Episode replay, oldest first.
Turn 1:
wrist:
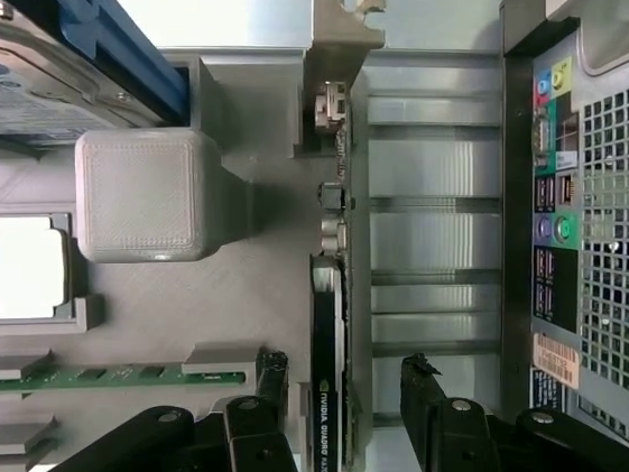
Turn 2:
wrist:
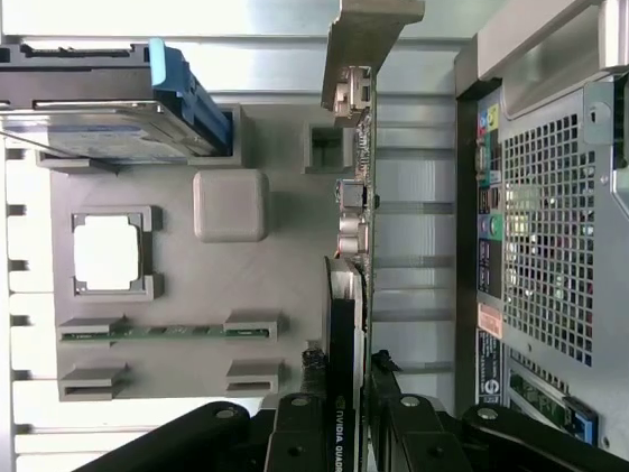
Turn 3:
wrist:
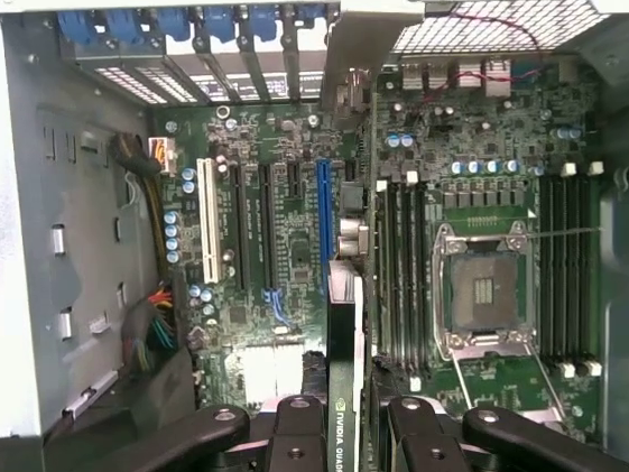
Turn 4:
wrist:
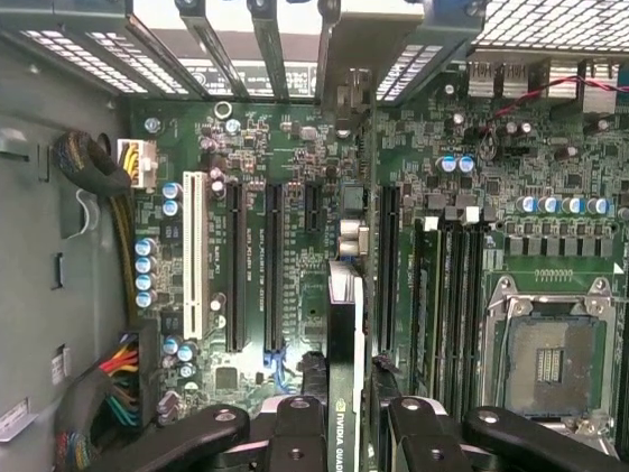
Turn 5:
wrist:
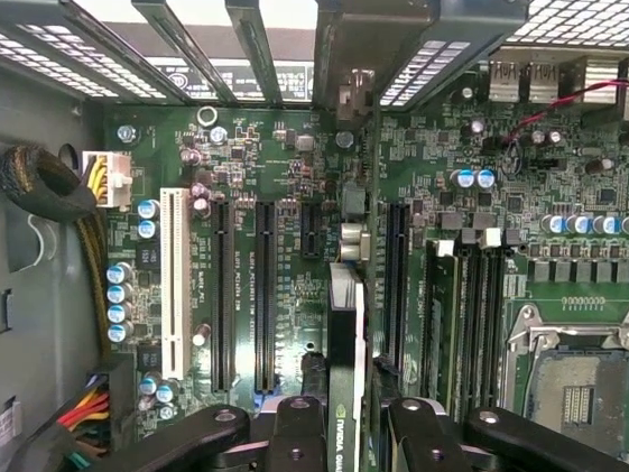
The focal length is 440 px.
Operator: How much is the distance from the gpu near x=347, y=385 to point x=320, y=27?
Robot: 0.103 m.
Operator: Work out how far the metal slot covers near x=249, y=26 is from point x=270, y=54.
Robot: 0.023 m.
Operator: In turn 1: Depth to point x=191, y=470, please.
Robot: 0.089 m.
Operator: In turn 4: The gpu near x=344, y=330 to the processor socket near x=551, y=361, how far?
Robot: 0.177 m.
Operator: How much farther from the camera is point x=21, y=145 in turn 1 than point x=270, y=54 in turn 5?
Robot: 0.085 m.
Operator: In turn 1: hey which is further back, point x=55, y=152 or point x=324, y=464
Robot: Point x=55, y=152.
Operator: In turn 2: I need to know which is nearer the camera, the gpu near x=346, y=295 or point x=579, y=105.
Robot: The gpu near x=346, y=295.
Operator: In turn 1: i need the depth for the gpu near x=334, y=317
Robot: 0.158 m.
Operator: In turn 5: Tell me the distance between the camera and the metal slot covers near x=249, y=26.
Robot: 0.110 m.
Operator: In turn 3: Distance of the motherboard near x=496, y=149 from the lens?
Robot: 0.318 m.
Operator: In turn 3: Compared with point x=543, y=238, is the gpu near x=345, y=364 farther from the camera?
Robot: No.
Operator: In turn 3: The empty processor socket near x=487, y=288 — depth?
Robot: 0.326 m.
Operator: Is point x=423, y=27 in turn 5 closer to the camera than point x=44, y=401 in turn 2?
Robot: Yes.
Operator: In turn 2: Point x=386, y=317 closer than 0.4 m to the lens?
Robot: Yes.
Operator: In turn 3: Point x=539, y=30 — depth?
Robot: 0.232 m.
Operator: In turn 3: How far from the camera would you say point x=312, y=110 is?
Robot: 0.314 m.
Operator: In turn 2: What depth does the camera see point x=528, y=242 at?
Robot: 0.239 m.
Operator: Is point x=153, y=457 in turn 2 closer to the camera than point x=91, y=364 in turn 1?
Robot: Yes.
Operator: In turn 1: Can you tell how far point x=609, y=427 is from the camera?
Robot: 0.170 m.
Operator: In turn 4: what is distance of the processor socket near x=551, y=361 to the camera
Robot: 0.247 m.
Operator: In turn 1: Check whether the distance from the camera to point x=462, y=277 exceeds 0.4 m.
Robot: No.
